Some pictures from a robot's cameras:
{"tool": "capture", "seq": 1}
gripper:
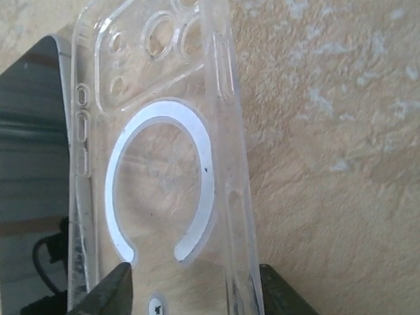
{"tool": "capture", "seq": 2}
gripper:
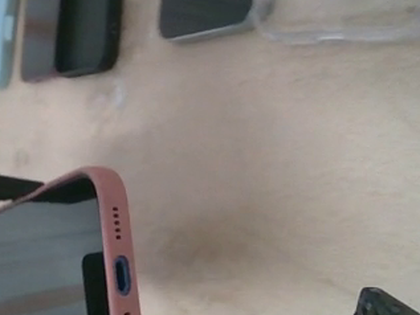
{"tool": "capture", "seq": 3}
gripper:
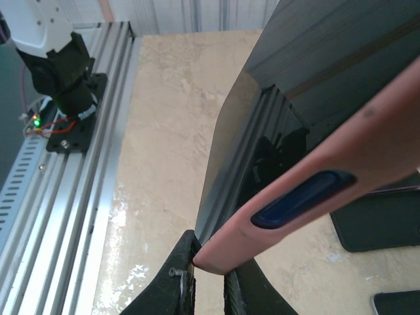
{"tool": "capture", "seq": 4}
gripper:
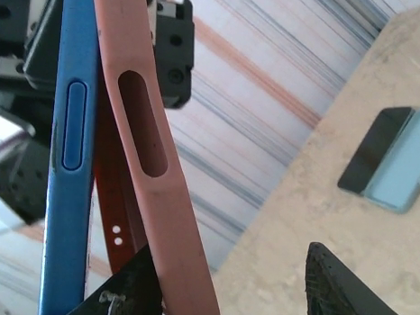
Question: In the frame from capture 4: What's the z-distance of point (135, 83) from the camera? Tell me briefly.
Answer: About 7.5 cm.

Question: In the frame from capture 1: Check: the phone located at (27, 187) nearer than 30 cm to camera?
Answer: yes

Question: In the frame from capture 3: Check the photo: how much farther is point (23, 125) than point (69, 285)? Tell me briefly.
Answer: Something like 15.4 cm.

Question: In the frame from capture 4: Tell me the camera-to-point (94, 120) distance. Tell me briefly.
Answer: 8.0 cm, roughly.

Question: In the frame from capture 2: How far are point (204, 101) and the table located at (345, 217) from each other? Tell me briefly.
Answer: Somewhere around 8.8 cm.

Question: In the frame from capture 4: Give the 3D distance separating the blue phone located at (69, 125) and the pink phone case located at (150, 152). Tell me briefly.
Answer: Roughly 1.9 cm.

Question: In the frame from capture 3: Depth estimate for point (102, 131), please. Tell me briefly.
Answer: Looks like 46.3 cm.

